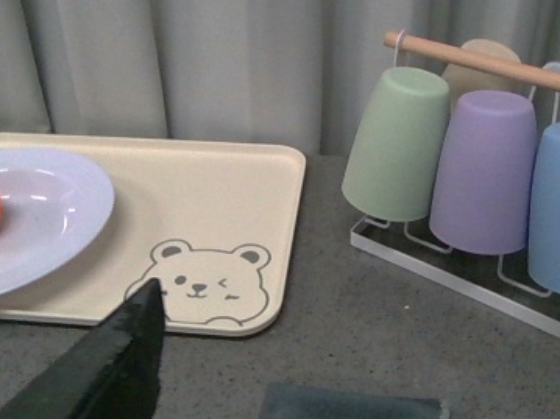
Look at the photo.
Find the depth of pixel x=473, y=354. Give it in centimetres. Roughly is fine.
45
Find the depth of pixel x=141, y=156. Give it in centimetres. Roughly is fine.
69
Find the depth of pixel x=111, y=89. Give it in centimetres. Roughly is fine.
68
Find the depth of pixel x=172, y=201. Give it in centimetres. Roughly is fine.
62
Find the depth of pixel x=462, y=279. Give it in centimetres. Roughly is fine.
50
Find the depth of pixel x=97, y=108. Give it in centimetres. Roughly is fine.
70
